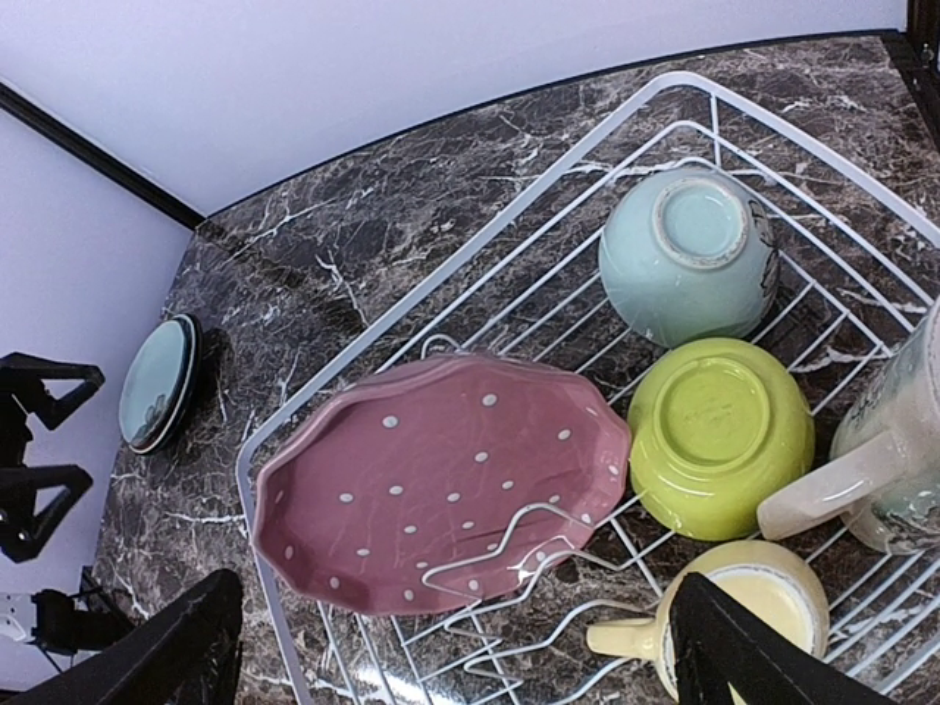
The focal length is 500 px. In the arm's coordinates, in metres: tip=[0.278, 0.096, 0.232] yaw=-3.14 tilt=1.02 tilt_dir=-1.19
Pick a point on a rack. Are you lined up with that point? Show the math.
Rack: at (833, 331)
Spot straight below the gripper: (650, 585)
Error right in the image: about 0.142 m
Error up in the image: about 0.132 m
Image right, in the arm's axes = (cos(yaw), sin(yaw)) = (cos(-3.14), sin(-3.14)) = (-1.000, -0.002)
Image up, in the arm's axes = (-sin(yaw), cos(yaw)) = (0.002, -1.000)
Move = error right * image right + error up * image up = 0.142 * (-1.000, -0.002) + 0.132 * (0.002, -1.000) = (-0.142, -0.132) m
Target = tip + move = (0.278, 0.096) + (-0.142, -0.132) = (0.136, -0.036) m
Distance to move = sqrt((-0.142)^2 + (-0.132)^2) = 0.194 m
Lined up (within 0.02 m)? 0.194 >= 0.02, so no
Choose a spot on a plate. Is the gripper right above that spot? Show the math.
Plate: at (403, 481)
Spot straight below the gripper: (650, 585)
Error right in the image: about -0.089 m
Error up in the image: about 0.055 m
Image right, in the arm's axes = (cos(yaw), sin(yaw)) = (cos(-3.14), sin(-3.14)) = (-1.000, -0.002)
Image up, in the arm's axes = (-sin(yaw), cos(yaw)) = (0.002, -1.000)
Move = error right * image right + error up * image up = -0.089 * (-1.000, -0.002) + 0.055 * (0.002, -1.000) = (0.089, -0.055) m
Target = tip + move = (0.278, 0.096) + (0.089, -0.055) = (0.367, 0.041) m
Distance to move = sqrt(0.089^2 + (-0.055)^2) = 0.105 m
Lined up (within 0.02 m)? 0.105 >= 0.02, so no
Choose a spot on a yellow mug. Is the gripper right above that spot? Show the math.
Yellow mug: at (720, 419)
Spot straight below the gripper: (650, 585)
Error right in the image: about 0.054 m
Error up in the image: about 0.073 m
Image right, in the arm's axes = (cos(yaw), sin(yaw)) = (cos(-3.14), sin(-3.14)) = (-1.000, -0.002)
Image up, in the arm's axes = (-sin(yaw), cos(yaw)) = (0.002, -1.000)
Move = error right * image right + error up * image up = 0.054 * (-1.000, -0.002) + 0.073 * (0.002, -1.000) = (-0.054, -0.073) m
Target = tip + move = (0.278, 0.096) + (-0.054, -0.073) = (0.224, 0.023) m
Distance to move = sqrt((-0.054)^2 + (-0.073)^2) = 0.091 m
Lined up (within 0.02 m)? 0.091 >= 0.02, so no
